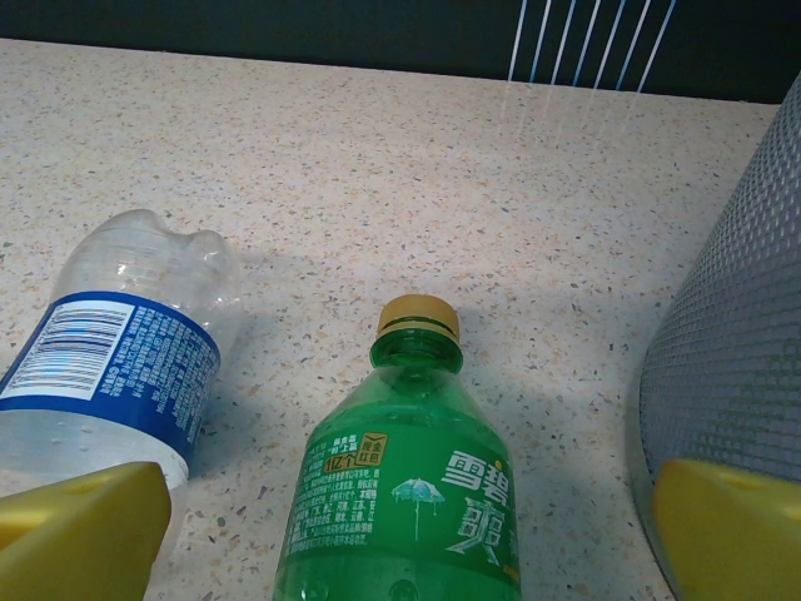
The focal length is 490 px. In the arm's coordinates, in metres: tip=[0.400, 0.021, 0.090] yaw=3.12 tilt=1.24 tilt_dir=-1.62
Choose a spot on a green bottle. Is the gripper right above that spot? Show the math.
Green bottle: pixel (402, 516)
Where the gripper would land: (404, 524)
Error right in the picture ~ 0.000 m
Error up in the picture ~ 0.002 m
Picture right, in the arm's axes = (cos(yaw), sin(yaw)) = (cos(3.12), sin(3.12)) = (-1.000, 0.022)
Picture up, in the arm's axes = (-sin(yaw), cos(yaw)) = (-0.022, -1.000)
Move = error right * picture right + error up * picture up = 0.000 * (-1.000, 0.022) + 0.002 * (-0.022, -1.000) = (0.000, -0.002) m
Goal = tip + move = (0.400, 0.021) + (0.000, -0.002) = (0.400, 0.019) m
Distance to move = sqrt(0.000**2 + (-0.002)**2) = 0.002 m
Lined up (within 0.02 m)? 0.002 < 0.02, so yes
